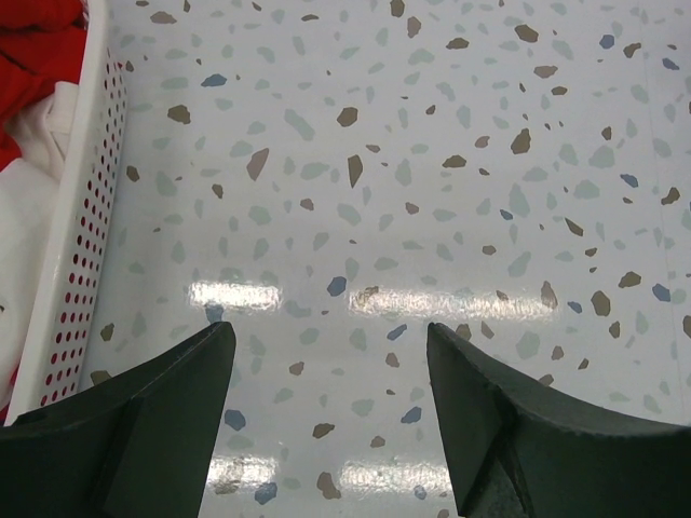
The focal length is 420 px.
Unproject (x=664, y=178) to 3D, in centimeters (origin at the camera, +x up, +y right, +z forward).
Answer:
(6.7, 25.1, 33.4)

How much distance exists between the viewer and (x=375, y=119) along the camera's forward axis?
0.332 meters

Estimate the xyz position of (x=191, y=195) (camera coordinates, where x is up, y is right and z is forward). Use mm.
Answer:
(50, -120, 312)

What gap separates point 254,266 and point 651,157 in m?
0.327

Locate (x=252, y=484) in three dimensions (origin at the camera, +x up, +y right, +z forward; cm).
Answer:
(-14.6, -6.6, 27.5)

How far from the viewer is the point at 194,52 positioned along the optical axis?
0.336 meters

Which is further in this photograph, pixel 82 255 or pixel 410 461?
pixel 410 461

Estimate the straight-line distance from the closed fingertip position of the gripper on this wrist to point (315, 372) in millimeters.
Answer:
153

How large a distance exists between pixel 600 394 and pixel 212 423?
0.930 feet

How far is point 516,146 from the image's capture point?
33.3 centimetres

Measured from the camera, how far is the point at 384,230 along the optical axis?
31.4 cm

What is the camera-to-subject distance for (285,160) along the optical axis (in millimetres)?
321

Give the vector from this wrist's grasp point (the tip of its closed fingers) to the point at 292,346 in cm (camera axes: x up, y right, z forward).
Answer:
(-3.4, -3.4, 14.5)

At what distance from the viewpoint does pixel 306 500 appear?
0.274 meters

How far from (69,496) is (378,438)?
24.6 centimetres

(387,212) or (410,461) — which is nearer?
(410,461)

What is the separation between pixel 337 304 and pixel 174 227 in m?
0.132

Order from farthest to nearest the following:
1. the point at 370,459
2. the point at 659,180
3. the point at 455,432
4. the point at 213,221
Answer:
the point at 659,180
the point at 213,221
the point at 370,459
the point at 455,432

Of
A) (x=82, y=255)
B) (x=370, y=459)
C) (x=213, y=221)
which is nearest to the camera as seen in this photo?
(x=82, y=255)

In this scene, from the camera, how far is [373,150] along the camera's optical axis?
1.071ft

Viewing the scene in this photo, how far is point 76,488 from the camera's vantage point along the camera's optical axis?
0.062m

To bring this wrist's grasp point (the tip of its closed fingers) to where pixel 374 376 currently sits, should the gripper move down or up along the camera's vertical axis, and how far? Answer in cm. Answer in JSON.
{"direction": "down", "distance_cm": 5.5}

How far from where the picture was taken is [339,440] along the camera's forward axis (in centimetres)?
28.3

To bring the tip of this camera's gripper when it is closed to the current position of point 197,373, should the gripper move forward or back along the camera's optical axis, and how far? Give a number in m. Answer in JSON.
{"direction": "back", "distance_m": 0.037}

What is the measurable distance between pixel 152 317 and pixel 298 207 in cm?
12.9

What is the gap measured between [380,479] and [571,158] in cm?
28.2

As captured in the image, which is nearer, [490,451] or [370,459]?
[490,451]
